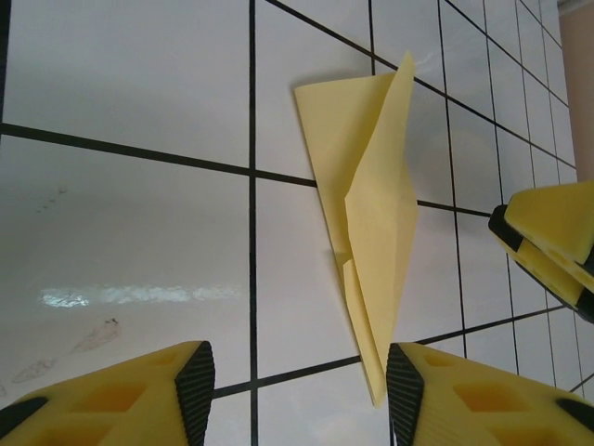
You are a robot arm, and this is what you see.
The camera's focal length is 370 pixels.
**Where along the depth axis is the surface at (481, 161), counting from the camera in inches? Digits only.**
13.8

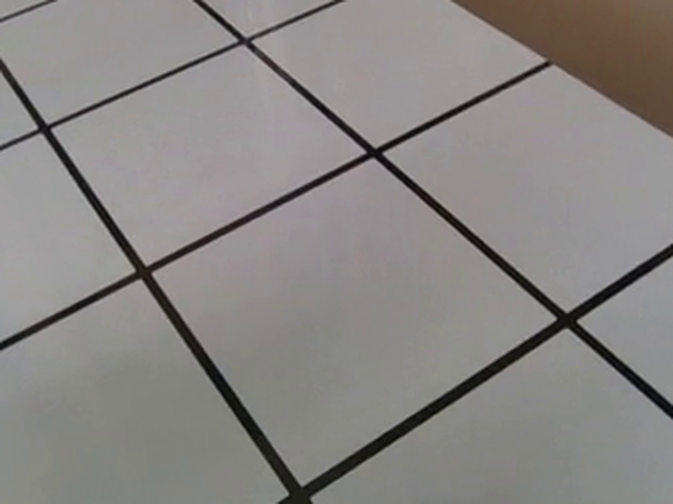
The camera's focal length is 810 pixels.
**Where along the depth axis is the surface at (639, 376), counting from the camera in inches? Digits only.**
9.6

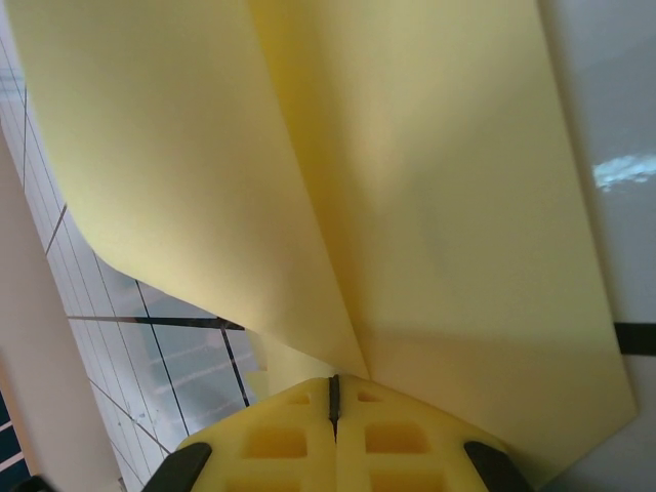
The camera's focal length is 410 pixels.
**Where along the depth axis is the surface at (476, 372), counting from the camera in inches? Digits only.**
2.6

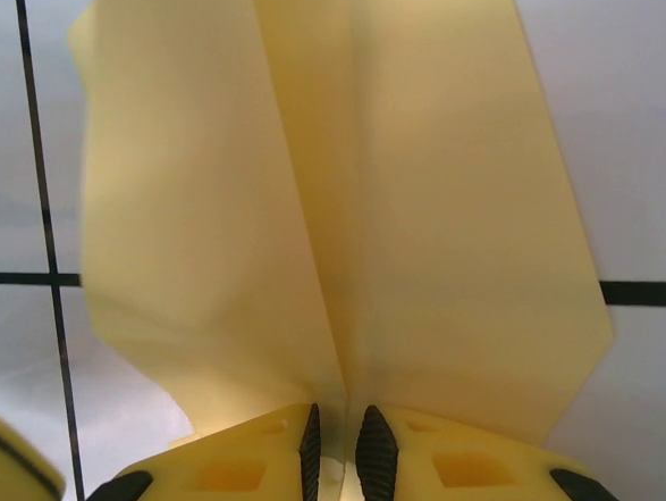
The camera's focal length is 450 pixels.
**Where along the depth axis is the surface at (521, 181), counting from the camera in inches? Digits only.**
3.0

